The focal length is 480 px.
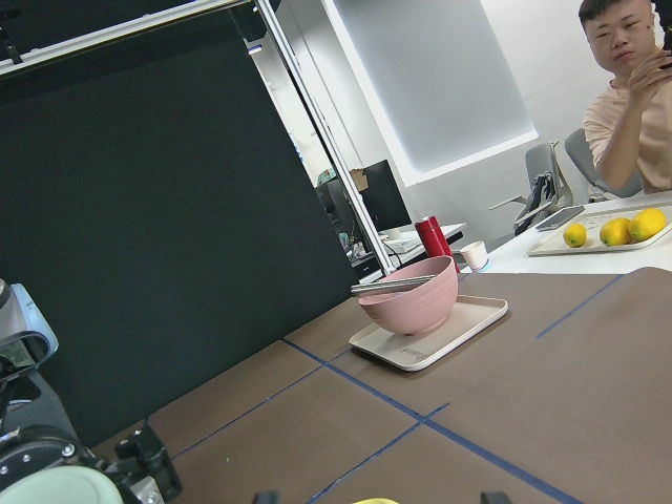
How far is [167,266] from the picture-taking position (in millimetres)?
1252

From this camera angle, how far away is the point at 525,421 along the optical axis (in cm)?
52.4

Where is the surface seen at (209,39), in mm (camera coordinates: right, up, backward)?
(-344, 573, -1314)

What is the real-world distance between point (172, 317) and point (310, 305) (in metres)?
0.372

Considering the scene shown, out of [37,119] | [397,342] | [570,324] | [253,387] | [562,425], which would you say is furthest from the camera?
[37,119]

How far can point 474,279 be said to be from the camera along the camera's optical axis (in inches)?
41.40

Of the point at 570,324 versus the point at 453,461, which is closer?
the point at 453,461

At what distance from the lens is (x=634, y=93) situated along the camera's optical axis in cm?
120.0

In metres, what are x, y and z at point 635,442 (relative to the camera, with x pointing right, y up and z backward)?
(0.264, -0.170, -0.426)

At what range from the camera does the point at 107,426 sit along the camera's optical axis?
117.5 cm

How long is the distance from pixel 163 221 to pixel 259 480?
0.785 metres

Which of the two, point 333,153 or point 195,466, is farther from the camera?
point 333,153

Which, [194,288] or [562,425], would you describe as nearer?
[562,425]

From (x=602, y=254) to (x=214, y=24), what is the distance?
1134 mm

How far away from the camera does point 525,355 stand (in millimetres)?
656

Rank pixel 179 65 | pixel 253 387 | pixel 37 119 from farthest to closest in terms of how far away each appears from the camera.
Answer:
1. pixel 179 65
2. pixel 37 119
3. pixel 253 387

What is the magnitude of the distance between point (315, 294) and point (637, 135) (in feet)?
3.107

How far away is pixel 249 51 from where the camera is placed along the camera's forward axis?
4.446 feet

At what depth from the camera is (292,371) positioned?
1.043 m

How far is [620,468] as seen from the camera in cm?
40.7

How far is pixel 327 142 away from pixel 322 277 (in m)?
0.383

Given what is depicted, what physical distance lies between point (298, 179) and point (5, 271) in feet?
2.474

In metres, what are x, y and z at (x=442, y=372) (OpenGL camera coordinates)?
(0.158, -0.182, -0.722)
